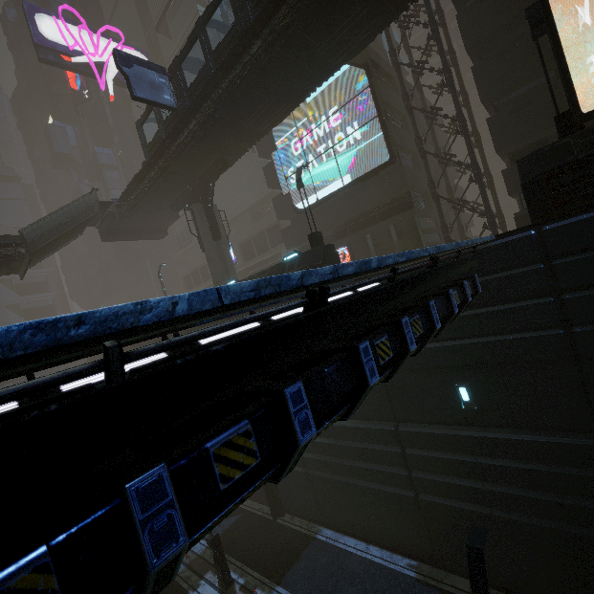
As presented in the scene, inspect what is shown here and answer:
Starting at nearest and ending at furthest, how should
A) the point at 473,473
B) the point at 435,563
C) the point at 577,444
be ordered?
1. the point at 577,444
2. the point at 473,473
3. the point at 435,563

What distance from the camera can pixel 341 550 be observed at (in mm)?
14336

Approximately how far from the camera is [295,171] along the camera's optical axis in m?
25.9

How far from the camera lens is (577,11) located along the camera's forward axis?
1422 cm

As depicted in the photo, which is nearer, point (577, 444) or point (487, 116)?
point (577, 444)

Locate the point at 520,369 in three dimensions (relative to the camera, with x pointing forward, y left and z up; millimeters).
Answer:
(9215, -6808, -2201)

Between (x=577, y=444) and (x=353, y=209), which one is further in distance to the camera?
(x=353, y=209)

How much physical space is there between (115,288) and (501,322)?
2690 inches

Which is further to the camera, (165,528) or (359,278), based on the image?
(359,278)

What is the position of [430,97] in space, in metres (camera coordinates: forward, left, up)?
(56.79, -24.83, 37.02)

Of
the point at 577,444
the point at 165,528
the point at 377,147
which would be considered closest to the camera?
the point at 165,528

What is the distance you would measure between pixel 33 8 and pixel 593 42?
52542 millimetres

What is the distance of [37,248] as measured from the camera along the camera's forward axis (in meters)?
22.1

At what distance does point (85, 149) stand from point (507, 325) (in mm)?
81586

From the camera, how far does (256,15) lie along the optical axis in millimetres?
13147

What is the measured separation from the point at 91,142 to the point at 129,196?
176ft

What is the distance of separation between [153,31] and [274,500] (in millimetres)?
57924

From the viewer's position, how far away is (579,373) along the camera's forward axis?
27.9 ft

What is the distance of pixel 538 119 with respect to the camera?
15727 mm

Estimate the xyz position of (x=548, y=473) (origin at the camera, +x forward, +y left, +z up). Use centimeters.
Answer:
(904, -754, -526)

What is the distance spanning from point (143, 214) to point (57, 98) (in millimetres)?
60170

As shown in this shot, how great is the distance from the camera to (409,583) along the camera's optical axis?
11.9 metres

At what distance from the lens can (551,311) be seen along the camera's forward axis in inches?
328
